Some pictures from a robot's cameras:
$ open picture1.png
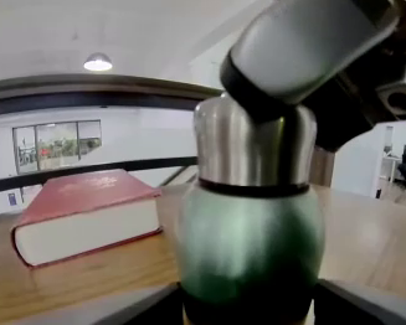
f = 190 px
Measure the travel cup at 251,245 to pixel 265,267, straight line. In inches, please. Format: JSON {"result_in": 0.4}
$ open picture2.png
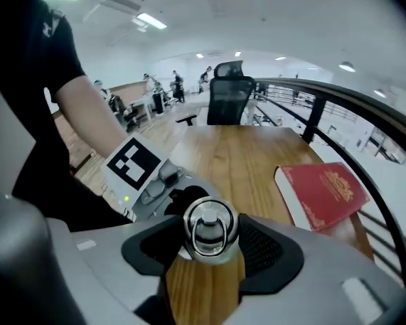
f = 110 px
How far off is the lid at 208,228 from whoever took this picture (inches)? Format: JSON {"result_in": 3.1}
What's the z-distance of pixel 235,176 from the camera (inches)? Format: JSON {"result_in": 11.1}
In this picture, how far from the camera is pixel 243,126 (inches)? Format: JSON {"result_in": 20.7}
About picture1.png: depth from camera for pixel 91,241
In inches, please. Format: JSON {"result_in": 7.4}
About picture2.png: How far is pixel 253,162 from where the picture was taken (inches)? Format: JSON {"result_in": 12.4}
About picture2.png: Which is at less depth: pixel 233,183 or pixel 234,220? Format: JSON {"result": "pixel 234,220"}
